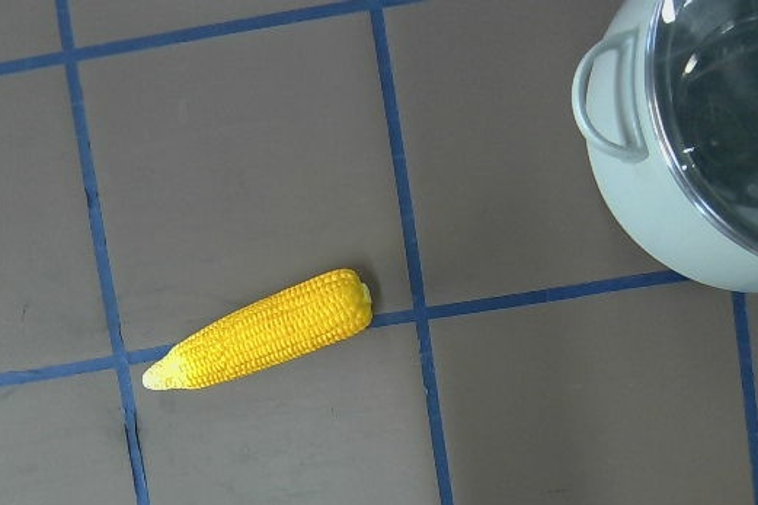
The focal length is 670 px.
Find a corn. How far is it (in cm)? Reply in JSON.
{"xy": [320, 312], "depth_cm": 48.0}
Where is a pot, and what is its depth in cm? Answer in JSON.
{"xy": [701, 95], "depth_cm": 44.8}
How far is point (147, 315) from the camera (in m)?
0.53
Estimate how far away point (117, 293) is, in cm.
53.3
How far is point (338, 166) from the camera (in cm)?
51.9
